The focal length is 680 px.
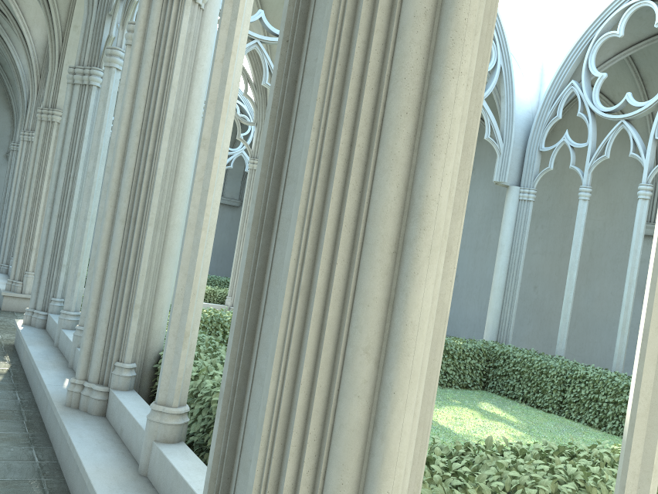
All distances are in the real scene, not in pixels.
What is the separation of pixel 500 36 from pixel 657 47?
3.89m

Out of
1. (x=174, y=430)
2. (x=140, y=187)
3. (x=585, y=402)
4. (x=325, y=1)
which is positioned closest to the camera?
(x=325, y=1)

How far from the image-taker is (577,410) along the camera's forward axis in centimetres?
1052

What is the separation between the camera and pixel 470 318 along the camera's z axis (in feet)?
68.9

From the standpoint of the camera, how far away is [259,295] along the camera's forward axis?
2.68m

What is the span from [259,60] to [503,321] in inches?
319

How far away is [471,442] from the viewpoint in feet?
13.4

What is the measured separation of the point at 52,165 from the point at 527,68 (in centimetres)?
1021

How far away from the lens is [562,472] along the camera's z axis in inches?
146

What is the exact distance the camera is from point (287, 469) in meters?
2.26

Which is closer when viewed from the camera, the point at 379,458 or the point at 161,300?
the point at 379,458

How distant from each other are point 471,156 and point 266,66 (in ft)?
29.8

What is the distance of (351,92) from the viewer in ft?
7.57

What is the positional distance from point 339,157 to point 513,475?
2282mm

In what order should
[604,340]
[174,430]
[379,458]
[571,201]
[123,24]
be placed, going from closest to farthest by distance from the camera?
[379,458]
[174,430]
[123,24]
[604,340]
[571,201]

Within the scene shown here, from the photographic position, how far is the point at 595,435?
962cm

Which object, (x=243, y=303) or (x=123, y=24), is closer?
(x=243, y=303)

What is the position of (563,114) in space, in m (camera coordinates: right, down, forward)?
(6.52, -3.70, 18.91)

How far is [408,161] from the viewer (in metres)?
2.27

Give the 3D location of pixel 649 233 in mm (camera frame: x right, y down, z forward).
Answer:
(7463, -307, 15740)

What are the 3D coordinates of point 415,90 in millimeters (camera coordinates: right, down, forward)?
(288, -516, 2268)

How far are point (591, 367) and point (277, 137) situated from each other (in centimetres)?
959

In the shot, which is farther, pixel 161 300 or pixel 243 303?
pixel 161 300
